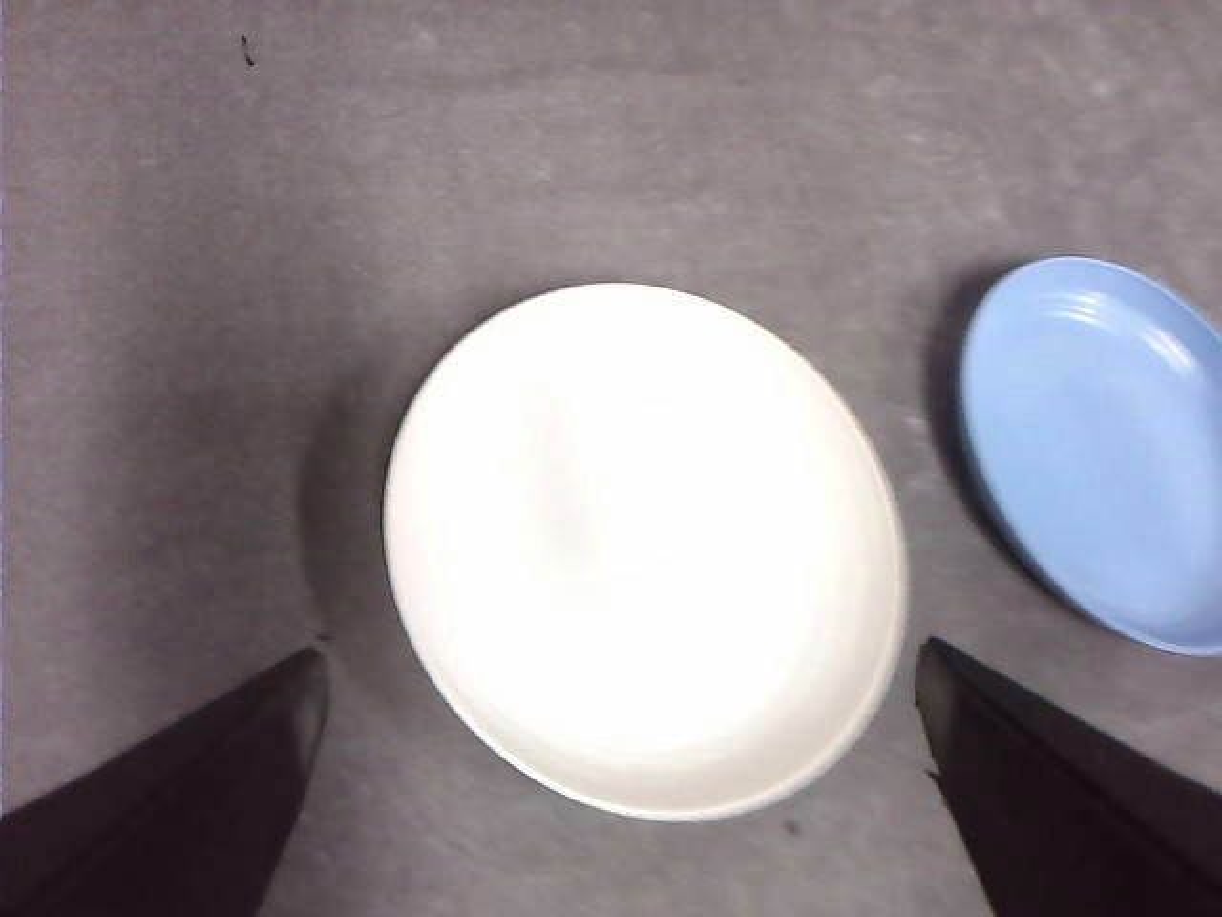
Toward the white plate at 646,543: must the blue plate at 1093,367 shift left or right in the frame?
Left.

Image-space vertical direction of the blue plate at 1093,367 relative to the white plate at 646,543: up or down?
Up.

Would the white plate at 646,543 turn out narrow enough for fingers spreading to 40 centimetres?
Yep.

